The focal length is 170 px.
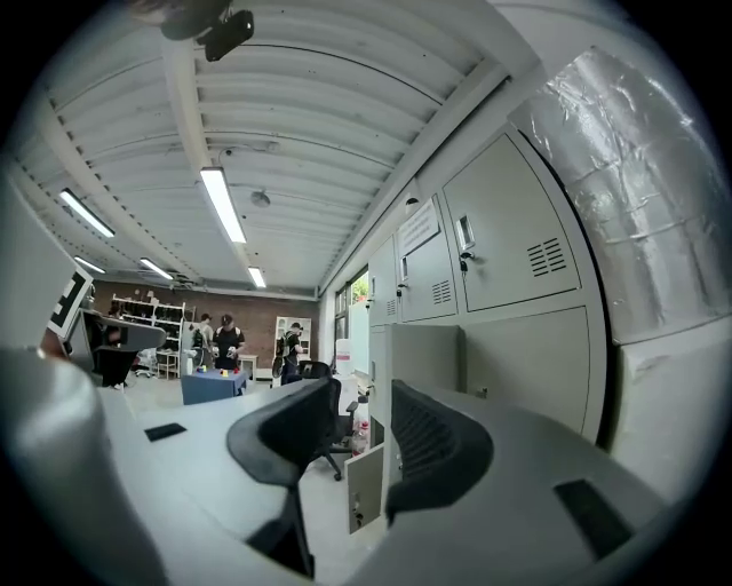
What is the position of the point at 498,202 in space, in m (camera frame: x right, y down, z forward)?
(0.322, -0.224, 0.322)

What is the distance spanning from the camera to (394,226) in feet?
6.266

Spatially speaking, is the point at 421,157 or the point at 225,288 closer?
the point at 421,157

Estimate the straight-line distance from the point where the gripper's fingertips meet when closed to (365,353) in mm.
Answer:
2802

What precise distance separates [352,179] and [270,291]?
400.7 cm

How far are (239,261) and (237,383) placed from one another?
2.187 m

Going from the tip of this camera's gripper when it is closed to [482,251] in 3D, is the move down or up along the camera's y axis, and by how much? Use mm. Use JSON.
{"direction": "up", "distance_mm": 162}

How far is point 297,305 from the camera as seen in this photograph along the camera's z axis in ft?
16.113

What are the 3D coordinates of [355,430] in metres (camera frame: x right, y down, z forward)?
(-0.080, 1.357, 1.476)

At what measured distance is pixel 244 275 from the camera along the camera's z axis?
12.479 feet

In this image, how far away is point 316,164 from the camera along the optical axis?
53.99 inches

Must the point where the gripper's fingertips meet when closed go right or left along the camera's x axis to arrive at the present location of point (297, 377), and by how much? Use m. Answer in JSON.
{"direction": "left", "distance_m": 0.535}

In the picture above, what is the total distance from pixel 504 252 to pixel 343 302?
399.2 cm

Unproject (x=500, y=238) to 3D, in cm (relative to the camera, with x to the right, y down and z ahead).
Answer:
(31.2, -13.0, 32.3)

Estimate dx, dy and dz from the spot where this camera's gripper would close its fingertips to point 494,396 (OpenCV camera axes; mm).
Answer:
(288, 163, 179)

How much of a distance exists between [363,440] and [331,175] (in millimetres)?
2614

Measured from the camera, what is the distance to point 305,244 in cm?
279.7

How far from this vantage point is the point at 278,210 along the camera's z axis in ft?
6.392

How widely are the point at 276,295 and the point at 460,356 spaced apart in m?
4.978

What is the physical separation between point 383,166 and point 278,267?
3.088 m

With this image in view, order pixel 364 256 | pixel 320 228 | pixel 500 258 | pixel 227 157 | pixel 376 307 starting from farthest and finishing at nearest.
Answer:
pixel 364 256, pixel 320 228, pixel 227 157, pixel 376 307, pixel 500 258

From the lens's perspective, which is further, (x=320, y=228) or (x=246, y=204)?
(x=320, y=228)

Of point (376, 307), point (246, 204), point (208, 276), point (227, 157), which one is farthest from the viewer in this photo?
point (208, 276)

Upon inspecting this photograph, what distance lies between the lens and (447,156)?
1.004 metres

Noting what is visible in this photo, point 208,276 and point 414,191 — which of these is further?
point 208,276

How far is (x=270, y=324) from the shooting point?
4486 mm

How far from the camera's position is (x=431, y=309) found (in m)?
0.519
